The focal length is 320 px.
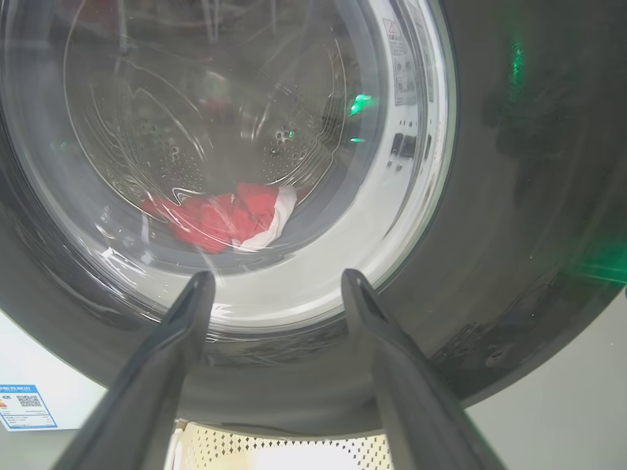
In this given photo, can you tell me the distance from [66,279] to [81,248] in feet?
0.118

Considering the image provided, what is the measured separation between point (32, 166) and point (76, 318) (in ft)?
0.481

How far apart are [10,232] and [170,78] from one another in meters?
0.207

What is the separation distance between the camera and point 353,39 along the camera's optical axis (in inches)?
11.47

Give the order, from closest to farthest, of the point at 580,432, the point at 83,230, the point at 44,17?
the point at 44,17 < the point at 83,230 < the point at 580,432

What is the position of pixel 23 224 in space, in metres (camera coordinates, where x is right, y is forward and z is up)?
(-0.259, 0.252, 0.010)

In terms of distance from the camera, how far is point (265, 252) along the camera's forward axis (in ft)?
1.221

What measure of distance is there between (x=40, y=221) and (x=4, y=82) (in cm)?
11.9

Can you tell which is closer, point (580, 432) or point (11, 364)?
point (11, 364)

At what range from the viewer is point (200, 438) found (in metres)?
0.416

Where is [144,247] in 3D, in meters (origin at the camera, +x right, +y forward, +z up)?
(-0.187, 0.333, -0.014)

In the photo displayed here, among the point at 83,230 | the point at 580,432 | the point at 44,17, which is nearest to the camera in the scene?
the point at 44,17

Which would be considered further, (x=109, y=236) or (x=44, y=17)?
(x=109, y=236)

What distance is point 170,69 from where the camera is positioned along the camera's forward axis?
0.303 metres

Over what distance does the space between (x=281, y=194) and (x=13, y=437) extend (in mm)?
577

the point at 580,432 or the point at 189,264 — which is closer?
the point at 189,264

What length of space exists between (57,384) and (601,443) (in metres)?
0.971

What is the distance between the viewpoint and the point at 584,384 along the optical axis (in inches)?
30.11

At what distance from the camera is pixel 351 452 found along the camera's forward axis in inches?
19.72

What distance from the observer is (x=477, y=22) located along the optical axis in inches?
9.32

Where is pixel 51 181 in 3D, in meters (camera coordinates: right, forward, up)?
(-0.247, 0.273, 0.052)

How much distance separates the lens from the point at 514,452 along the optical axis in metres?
0.581

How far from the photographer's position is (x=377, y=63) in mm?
306
